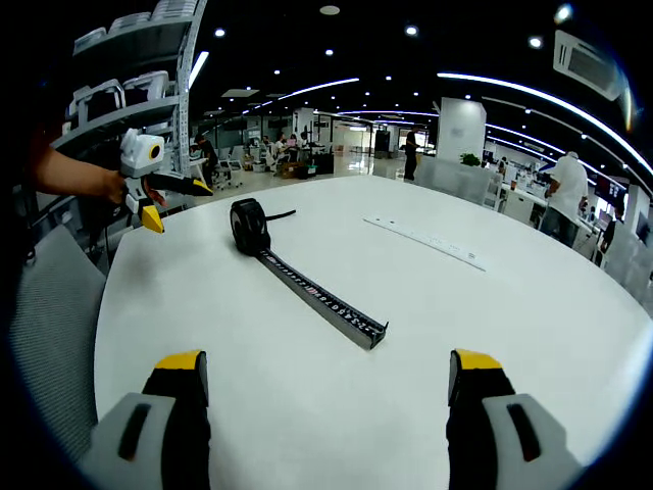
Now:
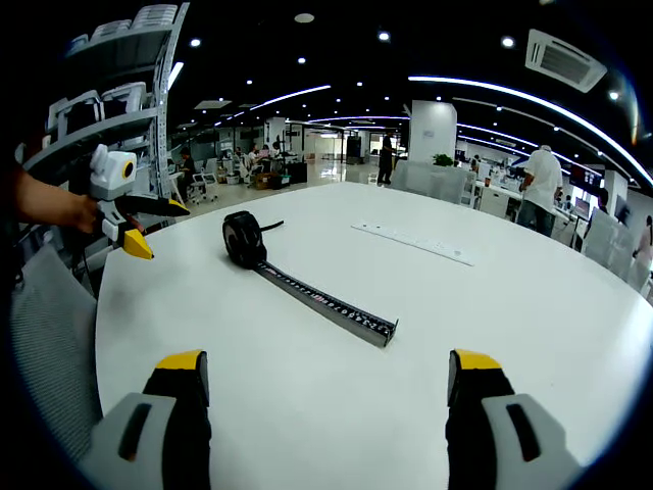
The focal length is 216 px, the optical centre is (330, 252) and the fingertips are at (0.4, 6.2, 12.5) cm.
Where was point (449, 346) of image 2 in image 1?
[449, 347]
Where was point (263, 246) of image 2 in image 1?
[268, 234]
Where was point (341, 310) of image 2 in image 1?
[332, 306]
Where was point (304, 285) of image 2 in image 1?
[301, 276]
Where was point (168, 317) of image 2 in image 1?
[172, 299]
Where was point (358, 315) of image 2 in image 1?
[348, 313]
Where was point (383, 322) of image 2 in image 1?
[372, 323]
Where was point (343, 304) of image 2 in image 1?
[335, 299]
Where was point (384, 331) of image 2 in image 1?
[371, 332]
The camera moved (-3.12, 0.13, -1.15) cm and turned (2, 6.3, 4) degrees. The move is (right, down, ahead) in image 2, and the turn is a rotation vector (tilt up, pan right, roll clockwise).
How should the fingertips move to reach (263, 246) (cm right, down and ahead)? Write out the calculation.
Same point in image 1: (268, 234)
Lens distortion: small
Corrected for the turn = (268, 234) rotated by (-2, -6.3, -4) degrees = (241, 246)
Disparity in x = 241 - 263 = -22 px
Pixels from centre = 241 - 330 = -89 px
Depth = (focal length × move right - pixels from centre × move ahead) / disparity = (216 × (-3.12) - (-89) × (-1.15)) / (-22) = (-673.92 - 102.35) / (-22) = -776.27 / (-22) = 35.3 cm
Right of the camera ≈ -11.3 cm
Down from the camera ≈ -1.1 cm
From the fingertips = (right, down, depth) - fingertips = (-11.3, -1.1, 35.3) - (0.4, 6.2, 12.5) = (-11.7, -7.3, 22.8) cm
Between the fingers? no
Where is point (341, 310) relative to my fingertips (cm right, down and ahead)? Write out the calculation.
Same point in image 1: (332, 306)
Lens distortion: small
Corrected for the turn = (332, 306) rotated by (-2, -6.3, -4) degrees = (312, 315)
Disparity in x = 312 - 341 = -29 px
Pixels from centre = 312 - 330 = -18 px
Depth = (focal length × move right - pixels from centre × move ahead) / disparity = (216 × (-3.12) - (-18) × (-1.15)) / (-29) = (-673.92 - 20.7) / (-29) = -694.62 / (-29) = 24.0 cm
Right of the camera ≈ 1.2 cm
Down from the camera ≈ 6.6 cm
From the fingertips = (right, down, depth) - fingertips = (1.2, 6.6, 24.0) - (0.4, 6.2, 12.5) = (0.8, 0.4, 11.5) cm
Between the fingers? no
